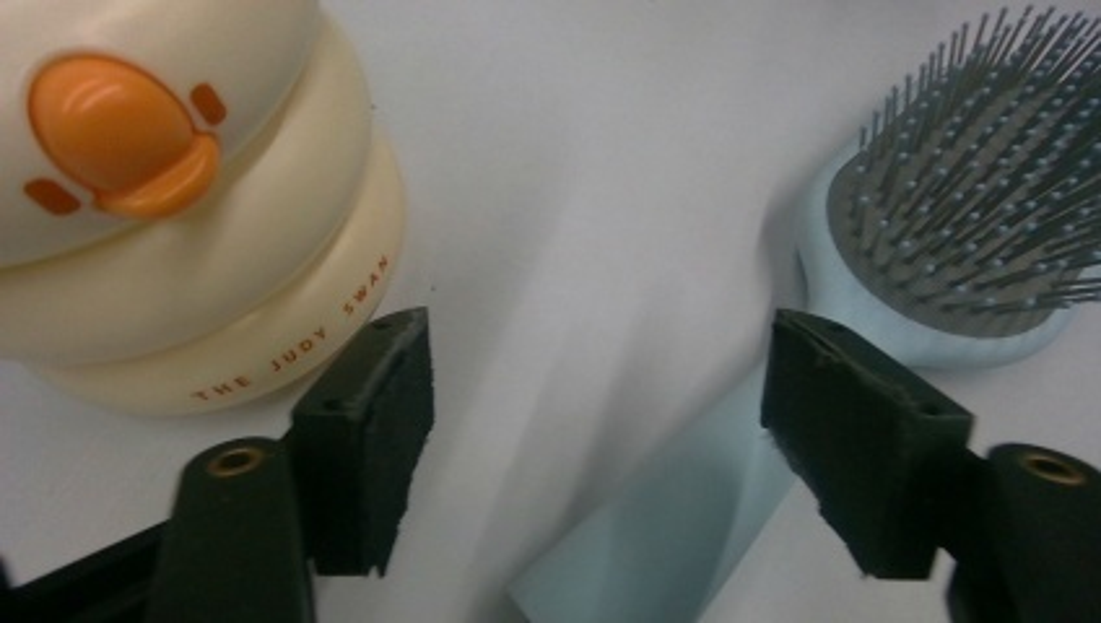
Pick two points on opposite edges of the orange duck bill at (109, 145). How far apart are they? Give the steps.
Physical size ≈ 1.6 cm
Opposite edges: (76, 179), (166, 89)
Size in the image = √((166 − 76)² + (179 − 89)²) = 127 px
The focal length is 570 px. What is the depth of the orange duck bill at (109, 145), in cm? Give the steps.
Distance = focal length × physical size / size in the image = 570 × 1.6 / 127 = 7.2 cm
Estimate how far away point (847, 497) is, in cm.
7.7
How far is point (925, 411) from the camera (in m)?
0.068
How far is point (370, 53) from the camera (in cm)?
21.0
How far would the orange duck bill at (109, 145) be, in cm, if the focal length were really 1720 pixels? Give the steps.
Distance = focal length × physical size / size in the image = 1720 × 1.6 / 127 = 21.7 cm
